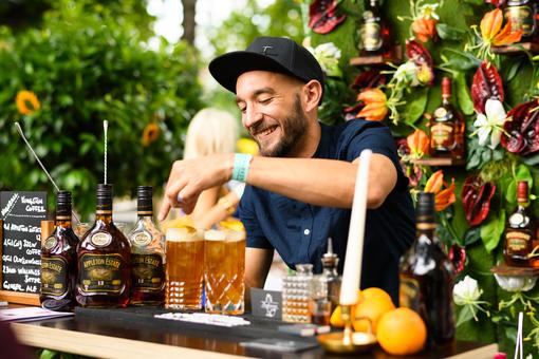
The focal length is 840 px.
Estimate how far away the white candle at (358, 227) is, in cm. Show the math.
Opposite edges: (365, 149), (348, 305)
True span: about 30.4 cm
Apparent span = sqrt((365 - 348)^2 + (305 - 149)^2) = 157 px
Distance = focal length * true span / apparent span = 840 * 30.4 / 157 = 162.6 cm
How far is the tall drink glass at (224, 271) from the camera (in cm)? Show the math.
Opposite edges: (225, 230), (223, 314)
True span: about 19.9 cm
Apparent span = sqrt((225 - 223)^2 + (314 - 230)^2) = 84 px
Distance = focal length * true span / apparent span = 840 * 19.9 / 84 = 199.0 cm
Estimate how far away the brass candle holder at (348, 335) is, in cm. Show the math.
Opposite edges: (317, 339), (376, 339)
True span: about 11.3 cm
Apparent span = 376 - 317 = 59 px
Distance = focal length * true span / apparent span = 840 * 11.3 / 59 = 160.9 cm
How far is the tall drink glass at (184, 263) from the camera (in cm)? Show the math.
Opposite edges: (184, 226), (184, 310)
True span: about 20.8 cm
Apparent span = 310 - 226 = 84 px
Distance = focal length * true span / apparent span = 840 * 20.8 / 84 = 208.0 cm
